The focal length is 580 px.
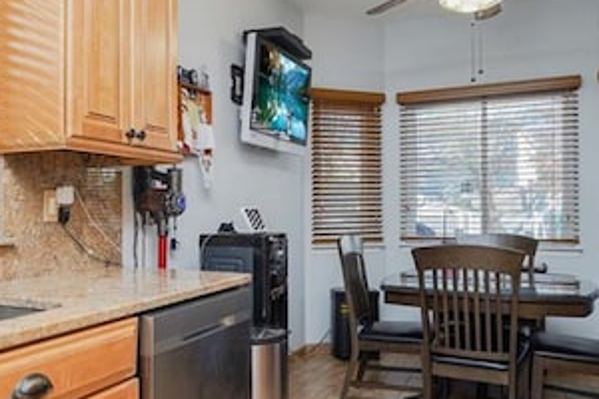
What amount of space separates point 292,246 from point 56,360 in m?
3.23

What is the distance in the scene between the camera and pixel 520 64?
15.7 feet

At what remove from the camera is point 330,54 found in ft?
16.0

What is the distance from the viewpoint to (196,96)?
10.0 ft

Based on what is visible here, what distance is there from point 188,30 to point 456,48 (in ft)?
8.62

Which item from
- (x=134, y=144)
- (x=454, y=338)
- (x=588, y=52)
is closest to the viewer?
(x=134, y=144)

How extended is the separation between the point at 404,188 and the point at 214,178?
7.29ft

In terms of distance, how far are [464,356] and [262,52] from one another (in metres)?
2.05

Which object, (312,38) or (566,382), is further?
(312,38)

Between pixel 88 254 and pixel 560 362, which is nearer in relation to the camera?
pixel 88 254

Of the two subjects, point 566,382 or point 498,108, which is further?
point 498,108

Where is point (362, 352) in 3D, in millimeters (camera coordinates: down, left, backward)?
(898, -345, -3463)

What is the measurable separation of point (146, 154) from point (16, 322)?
3.60 ft

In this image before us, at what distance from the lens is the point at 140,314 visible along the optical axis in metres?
1.55

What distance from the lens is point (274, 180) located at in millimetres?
4167

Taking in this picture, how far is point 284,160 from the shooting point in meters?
4.35

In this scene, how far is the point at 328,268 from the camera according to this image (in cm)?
479

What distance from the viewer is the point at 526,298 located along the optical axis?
297 cm

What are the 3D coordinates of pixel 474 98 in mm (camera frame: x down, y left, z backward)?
(-811, -1362, -4902)

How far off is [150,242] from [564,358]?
2.09m

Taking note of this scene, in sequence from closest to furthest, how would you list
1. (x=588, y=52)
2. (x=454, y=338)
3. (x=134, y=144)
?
1. (x=134, y=144)
2. (x=454, y=338)
3. (x=588, y=52)

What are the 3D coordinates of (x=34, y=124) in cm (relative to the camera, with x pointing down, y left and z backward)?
(-25, 87, -178)

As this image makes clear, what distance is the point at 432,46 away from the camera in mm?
5015
